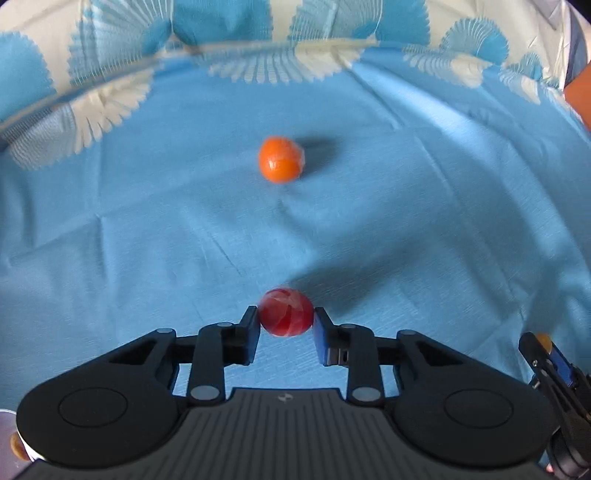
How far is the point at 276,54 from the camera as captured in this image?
29.8 cm

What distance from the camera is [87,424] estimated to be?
3.9cm

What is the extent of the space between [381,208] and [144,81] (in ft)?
1.016

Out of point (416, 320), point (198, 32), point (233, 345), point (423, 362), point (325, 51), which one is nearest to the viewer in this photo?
point (423, 362)

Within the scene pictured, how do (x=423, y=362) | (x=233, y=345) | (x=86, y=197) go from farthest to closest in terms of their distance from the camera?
(x=86, y=197) > (x=233, y=345) > (x=423, y=362)

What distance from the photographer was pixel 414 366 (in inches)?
2.77

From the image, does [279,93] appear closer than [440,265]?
No

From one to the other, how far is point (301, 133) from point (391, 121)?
0.106 m

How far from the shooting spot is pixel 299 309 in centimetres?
14.1

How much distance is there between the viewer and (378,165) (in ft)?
0.761

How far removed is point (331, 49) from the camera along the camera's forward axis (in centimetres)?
31.3

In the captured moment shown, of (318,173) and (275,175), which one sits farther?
(318,173)

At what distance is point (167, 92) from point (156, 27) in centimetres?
9.5

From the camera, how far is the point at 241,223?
7.85 inches

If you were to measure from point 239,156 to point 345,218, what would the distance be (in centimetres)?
10.6

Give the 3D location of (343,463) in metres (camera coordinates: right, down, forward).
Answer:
(0.010, 0.041, 0.039)

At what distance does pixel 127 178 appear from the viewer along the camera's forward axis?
213 mm

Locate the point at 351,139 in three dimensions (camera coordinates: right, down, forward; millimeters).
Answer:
(60, -102, 244)

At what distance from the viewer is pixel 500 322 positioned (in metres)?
0.173

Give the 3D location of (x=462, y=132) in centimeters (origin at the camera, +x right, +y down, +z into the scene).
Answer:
(20.5, -13.5, 25.6)

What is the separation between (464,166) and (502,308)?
156 millimetres

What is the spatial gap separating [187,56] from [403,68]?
11.88 inches

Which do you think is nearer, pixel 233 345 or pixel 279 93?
pixel 233 345
